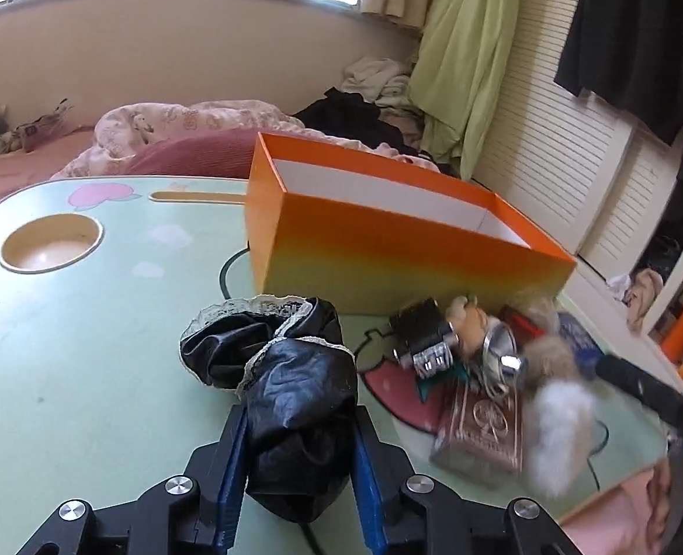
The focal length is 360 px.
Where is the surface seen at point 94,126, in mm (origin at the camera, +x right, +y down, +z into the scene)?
(-825, -572, 964)

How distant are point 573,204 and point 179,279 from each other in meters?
1.040

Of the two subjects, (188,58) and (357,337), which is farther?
(188,58)

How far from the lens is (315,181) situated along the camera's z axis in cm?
26.9

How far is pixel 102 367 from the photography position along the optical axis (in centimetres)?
13.4

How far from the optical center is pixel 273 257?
16.0 centimetres

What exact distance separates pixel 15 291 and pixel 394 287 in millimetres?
230

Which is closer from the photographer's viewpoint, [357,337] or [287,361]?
[287,361]

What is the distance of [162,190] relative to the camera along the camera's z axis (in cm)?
28.8

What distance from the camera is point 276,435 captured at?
8.7 cm

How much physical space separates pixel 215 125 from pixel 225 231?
43.3 cm

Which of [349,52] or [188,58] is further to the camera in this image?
[349,52]

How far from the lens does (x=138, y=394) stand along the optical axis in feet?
0.426

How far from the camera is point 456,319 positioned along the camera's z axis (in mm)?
180

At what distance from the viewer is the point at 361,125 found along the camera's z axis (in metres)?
1.125

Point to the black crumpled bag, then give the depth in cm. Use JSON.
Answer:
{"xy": [292, 396], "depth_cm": 9.3}

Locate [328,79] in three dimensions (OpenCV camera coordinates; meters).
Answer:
(-0.026, -0.746, 1.207)

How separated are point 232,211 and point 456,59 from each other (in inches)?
42.68
